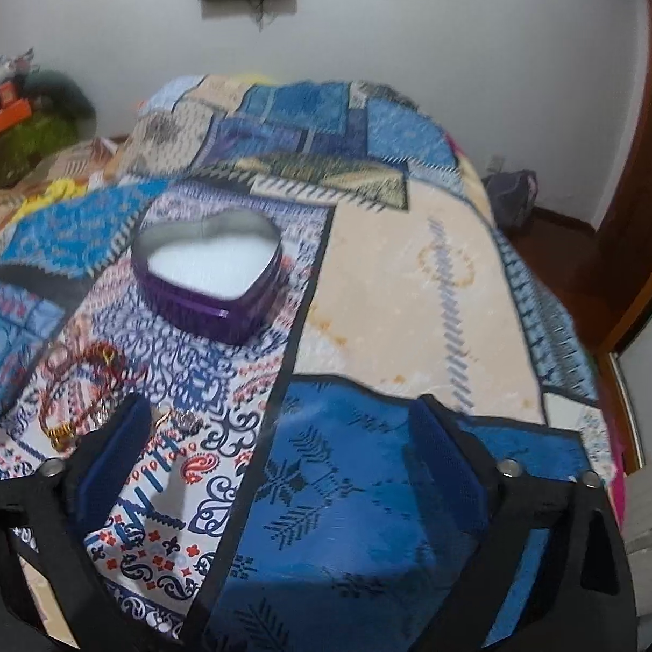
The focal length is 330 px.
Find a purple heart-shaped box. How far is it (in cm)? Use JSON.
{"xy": [232, 320], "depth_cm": 17.7}
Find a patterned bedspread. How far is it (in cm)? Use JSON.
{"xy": [301, 504], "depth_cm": 10.9}
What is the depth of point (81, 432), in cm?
14.7
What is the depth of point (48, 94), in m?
1.100
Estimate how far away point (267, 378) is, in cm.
16.6
